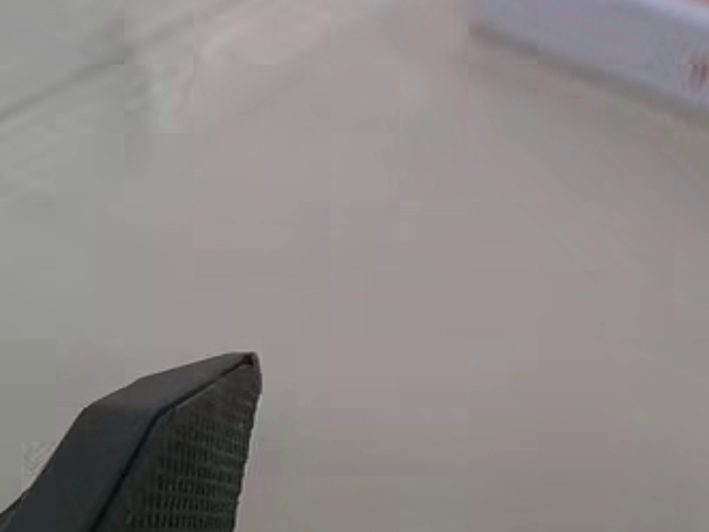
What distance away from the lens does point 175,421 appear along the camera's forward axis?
0.079 meters

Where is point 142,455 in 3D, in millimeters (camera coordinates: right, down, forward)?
(-17, 16, 72)

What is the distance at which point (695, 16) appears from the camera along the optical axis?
23.4cm

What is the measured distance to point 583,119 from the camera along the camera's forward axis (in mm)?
250

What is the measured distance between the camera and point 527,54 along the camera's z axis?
0.278m

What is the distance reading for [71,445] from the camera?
0.074m

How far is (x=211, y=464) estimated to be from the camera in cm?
8.8

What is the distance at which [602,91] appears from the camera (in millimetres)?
261

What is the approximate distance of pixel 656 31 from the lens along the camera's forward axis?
0.800ft

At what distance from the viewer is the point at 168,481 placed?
7.6 centimetres
